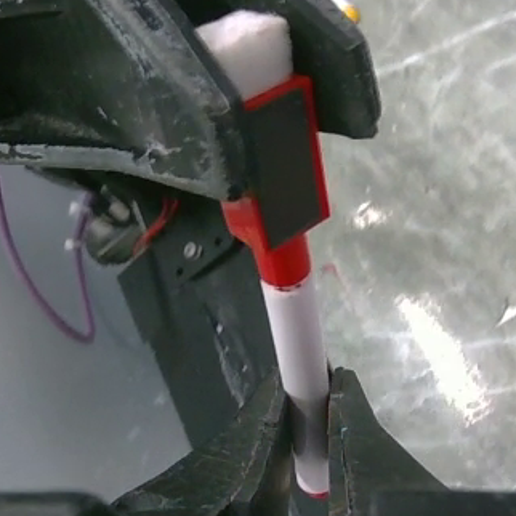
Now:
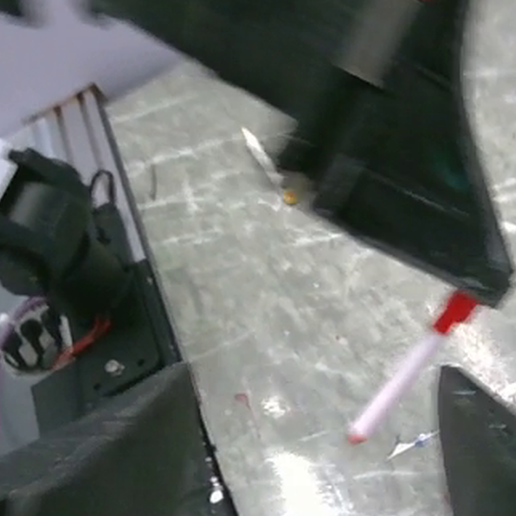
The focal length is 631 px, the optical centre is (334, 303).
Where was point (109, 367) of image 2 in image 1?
[188, 251]
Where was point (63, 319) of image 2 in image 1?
[133, 203]
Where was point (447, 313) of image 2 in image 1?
moved
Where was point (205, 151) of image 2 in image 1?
out of view
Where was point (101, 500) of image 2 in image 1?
on the gripper
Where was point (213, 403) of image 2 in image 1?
hidden
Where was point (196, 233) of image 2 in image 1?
hidden
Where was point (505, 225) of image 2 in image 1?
out of view
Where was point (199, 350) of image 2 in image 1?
hidden
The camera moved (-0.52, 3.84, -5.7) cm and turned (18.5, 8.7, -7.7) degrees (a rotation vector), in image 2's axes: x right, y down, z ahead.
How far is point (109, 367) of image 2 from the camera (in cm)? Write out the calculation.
Same point in image 1: (188, 251)
Lens distortion: small
With the camera's turn undone = (188, 251) rotated by (-18.5, -8.7, 7.7) degrees = (72, 432)
Disparity in y = 432 − 367 = 65 px
Pixels from centre = 432 − 303 = 129 px
Depth = (focal length × move down − pixels from centre × move ahead) / disparity = (631 × 3.84 − 129 × (-5.7)) / 65 = (2423.04 − (-735.3)) / 65 = 3158.34 / 65 = 48.6 cm
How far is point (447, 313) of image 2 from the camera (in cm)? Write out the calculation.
Same point in image 1: it moved, so can't triangulate
Depth by eye ≈ 25.9 cm
